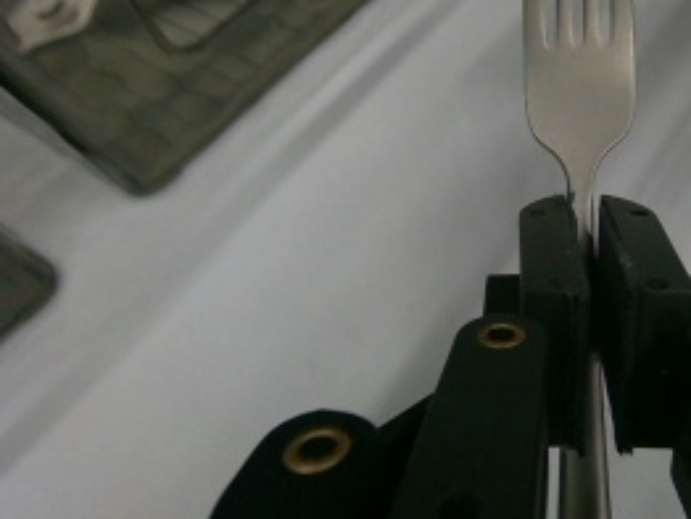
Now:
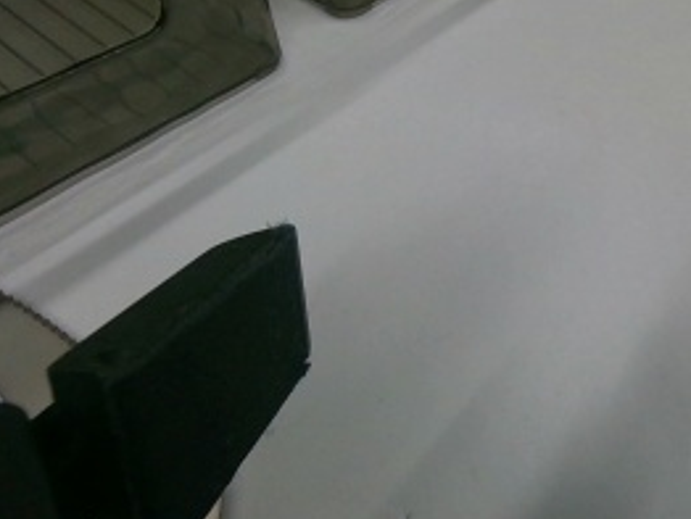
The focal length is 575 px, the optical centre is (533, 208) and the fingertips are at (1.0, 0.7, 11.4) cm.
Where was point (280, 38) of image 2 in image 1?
[55, 255]
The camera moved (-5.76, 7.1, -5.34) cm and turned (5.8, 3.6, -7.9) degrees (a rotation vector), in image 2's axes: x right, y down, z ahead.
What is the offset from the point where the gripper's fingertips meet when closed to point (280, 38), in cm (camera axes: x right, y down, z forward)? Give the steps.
Same point in image 1: (55, 255)
Lens distortion: small
Without the rotation = (55, 255) rotated by (-5.8, -3.6, 7.9) degrees = (-20, 245)
Disparity in x = -20 - 280 = -300 px
Pixels from centre = -20 - 533 = -553 px
Depth = (focal length · move right - pixels from centre · move ahead) / disparity = (575 · (-5.76) - (-553) · (-5.34)) / (-300) = (-3312 - 2953.02) / (-300) = -6265.02 / (-300) = 20.9 cm
Right of the camera = (x - centre x) · depth / focal length = (280 - 533) · 20.9 / 575 = -9.2 cm
Down from the camera = (y - centre y) · depth / focal length = (38 - 208) · 20.9 / 575 = -6.2 cm
Offset = (right, down, depth) - fingertips = (-9.2, -6.2, 20.9) - (1.0, 0.7, 11.4) = (-10.2, -6.9, 9.5) cm
If I closed now, would that point be between the fingertips? no
